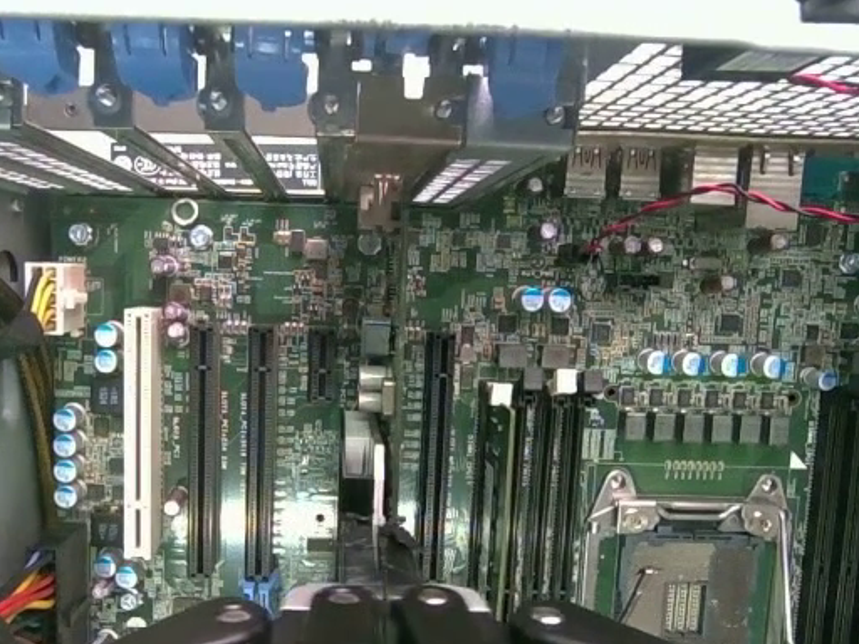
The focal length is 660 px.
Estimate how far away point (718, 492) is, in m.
0.238
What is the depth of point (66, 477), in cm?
22.7
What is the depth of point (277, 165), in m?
0.163
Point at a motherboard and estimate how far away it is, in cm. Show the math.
Pixel: (574, 406)
Opposite edges: (58, 383), (816, 440)
Apparent span = √((816 − 58)² + (440 − 383)²) = 760 px
True span ≈ 27.3 cm
Depth = focal length × true span ÷ apparent span = 660 × 27.3 ÷ 760 = 23.7 cm
